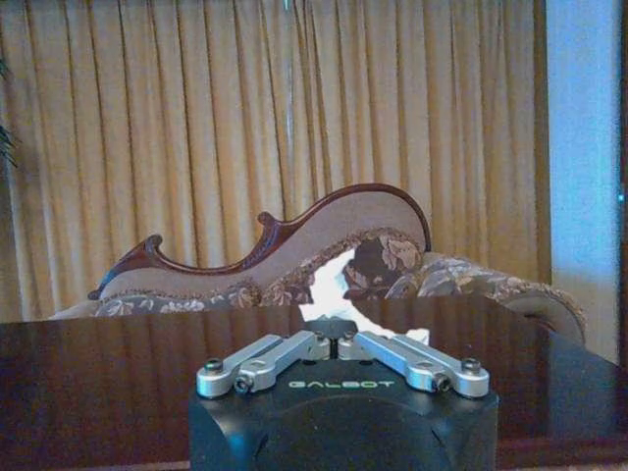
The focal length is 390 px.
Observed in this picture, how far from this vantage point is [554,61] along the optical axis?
6.409 ft

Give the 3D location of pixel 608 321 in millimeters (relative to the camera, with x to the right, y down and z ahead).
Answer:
(1324, 372, 1687)

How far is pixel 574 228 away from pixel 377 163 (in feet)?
3.681

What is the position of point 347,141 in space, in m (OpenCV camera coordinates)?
(0.235, -0.604, 2.412)

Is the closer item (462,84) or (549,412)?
(549,412)

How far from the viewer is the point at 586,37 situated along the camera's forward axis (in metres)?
1.710

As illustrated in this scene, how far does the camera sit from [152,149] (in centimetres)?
234.6

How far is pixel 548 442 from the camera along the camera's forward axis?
0.306m

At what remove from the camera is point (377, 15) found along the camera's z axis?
2.357 metres

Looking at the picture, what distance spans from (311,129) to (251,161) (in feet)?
1.380

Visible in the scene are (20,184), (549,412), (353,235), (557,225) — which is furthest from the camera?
(20,184)

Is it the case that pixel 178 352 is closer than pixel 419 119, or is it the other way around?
pixel 178 352

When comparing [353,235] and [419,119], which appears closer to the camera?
[353,235]

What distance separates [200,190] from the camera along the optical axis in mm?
2381

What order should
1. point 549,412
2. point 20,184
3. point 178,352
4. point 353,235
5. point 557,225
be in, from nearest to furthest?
1. point 549,412
2. point 178,352
3. point 353,235
4. point 557,225
5. point 20,184

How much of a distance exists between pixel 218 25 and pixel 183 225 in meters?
1.236

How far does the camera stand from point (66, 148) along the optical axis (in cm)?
234.2

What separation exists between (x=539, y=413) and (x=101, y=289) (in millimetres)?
1950

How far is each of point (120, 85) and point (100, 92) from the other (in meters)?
0.128

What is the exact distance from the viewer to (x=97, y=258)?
241.8 cm

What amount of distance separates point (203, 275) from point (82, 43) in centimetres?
165.4

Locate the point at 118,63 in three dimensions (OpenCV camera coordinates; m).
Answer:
(-1.168, -1.062, 2.309)

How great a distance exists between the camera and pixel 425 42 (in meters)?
2.371
